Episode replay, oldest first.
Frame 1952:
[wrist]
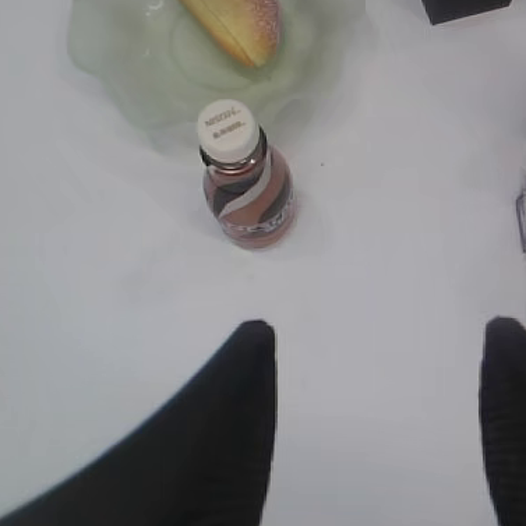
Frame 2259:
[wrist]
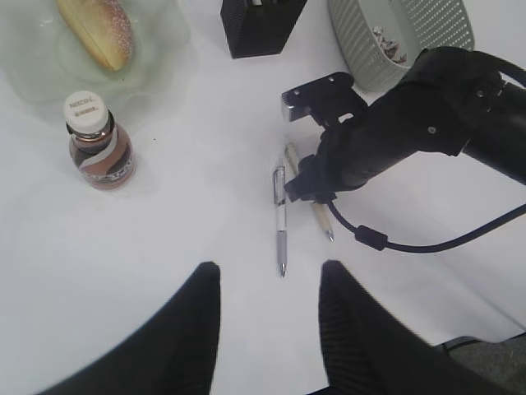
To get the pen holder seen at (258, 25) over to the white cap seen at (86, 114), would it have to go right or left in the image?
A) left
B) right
A)
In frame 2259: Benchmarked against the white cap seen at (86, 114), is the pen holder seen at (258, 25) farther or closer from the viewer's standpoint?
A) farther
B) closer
A)
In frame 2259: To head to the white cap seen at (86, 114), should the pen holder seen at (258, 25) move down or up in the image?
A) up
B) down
B)
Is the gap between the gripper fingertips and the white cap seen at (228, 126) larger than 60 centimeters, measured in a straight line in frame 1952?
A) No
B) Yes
A)
